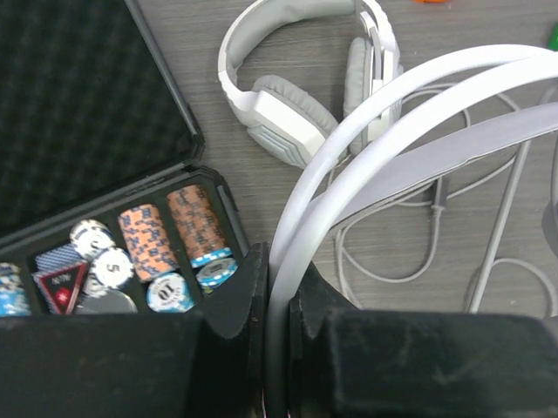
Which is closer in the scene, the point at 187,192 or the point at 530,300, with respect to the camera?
the point at 187,192

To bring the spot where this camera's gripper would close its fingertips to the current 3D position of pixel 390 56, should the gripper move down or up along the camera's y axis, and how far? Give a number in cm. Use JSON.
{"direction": "up", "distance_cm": 15.7}

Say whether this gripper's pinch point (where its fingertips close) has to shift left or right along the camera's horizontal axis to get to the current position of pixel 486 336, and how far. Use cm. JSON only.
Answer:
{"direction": "right", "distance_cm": 1.9}

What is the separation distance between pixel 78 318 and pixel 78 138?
37.9 cm

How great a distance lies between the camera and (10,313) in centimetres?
36.0

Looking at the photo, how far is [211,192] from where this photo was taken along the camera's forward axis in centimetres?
37.6

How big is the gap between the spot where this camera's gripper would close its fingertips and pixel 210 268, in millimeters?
235

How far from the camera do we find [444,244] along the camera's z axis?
407 mm

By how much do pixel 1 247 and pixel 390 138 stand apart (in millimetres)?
422

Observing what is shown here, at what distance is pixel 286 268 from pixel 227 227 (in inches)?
10.78

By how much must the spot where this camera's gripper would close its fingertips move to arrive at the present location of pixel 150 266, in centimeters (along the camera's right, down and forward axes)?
(-11.9, 3.5, 20.3)

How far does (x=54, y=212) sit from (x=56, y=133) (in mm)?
80

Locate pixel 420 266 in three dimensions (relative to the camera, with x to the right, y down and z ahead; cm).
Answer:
(15.4, 6.3, 40.6)

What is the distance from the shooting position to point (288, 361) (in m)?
0.097

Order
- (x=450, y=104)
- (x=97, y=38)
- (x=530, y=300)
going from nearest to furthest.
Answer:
(x=450, y=104) → (x=97, y=38) → (x=530, y=300)

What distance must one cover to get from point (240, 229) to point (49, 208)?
19.7 cm

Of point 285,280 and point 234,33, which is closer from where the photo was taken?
point 285,280

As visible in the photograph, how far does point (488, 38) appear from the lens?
43.1cm

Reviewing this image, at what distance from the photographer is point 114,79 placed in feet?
1.123

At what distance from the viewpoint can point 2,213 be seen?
378mm

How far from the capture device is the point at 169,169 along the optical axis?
374mm

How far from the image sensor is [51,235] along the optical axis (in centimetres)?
37.9

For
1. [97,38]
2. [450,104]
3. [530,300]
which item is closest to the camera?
[450,104]

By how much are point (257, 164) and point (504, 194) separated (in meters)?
0.275

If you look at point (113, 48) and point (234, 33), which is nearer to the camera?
point (113, 48)

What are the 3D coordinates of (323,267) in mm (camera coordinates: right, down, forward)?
(48, 64, 411)

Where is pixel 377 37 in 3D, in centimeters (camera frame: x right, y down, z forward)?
(9.1, -15.9, 34.6)
